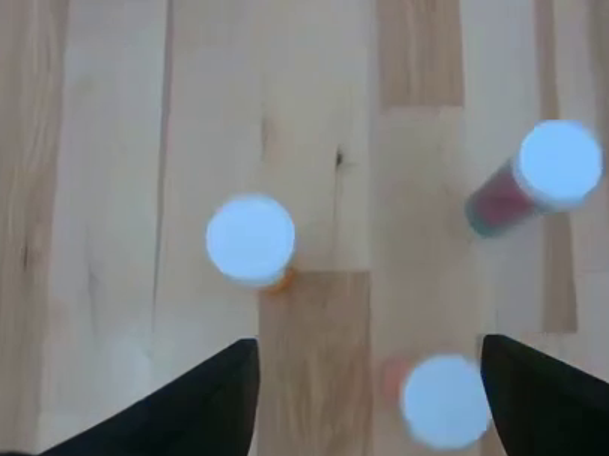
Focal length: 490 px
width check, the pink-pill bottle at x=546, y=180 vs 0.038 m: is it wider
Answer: no
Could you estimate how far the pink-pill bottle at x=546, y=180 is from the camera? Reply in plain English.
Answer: Measured from the camera, the pink-pill bottle at x=546, y=180 is 145 mm away.
